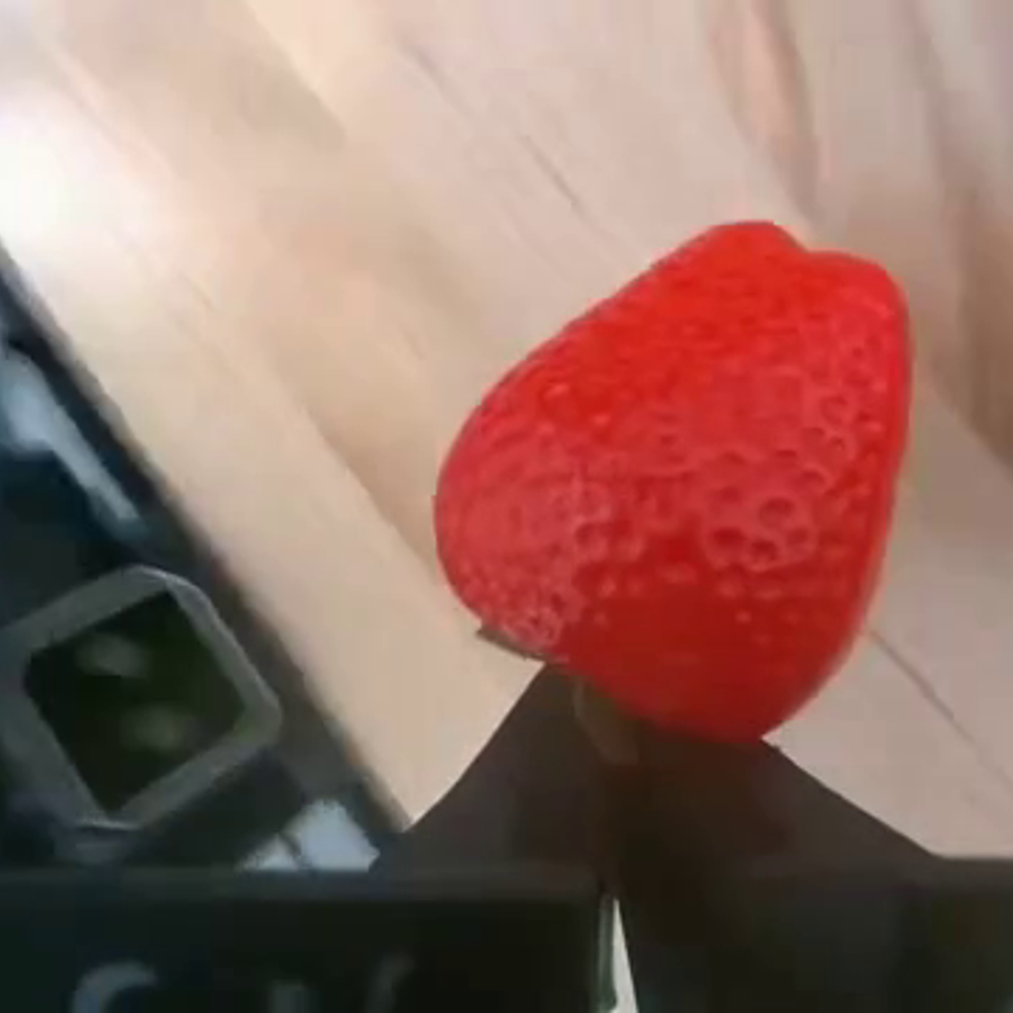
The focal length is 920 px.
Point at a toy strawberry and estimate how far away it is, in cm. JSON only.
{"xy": [682, 482], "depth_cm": 7.6}
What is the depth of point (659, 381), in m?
0.080
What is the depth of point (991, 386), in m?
0.103
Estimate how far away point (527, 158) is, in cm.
12.7
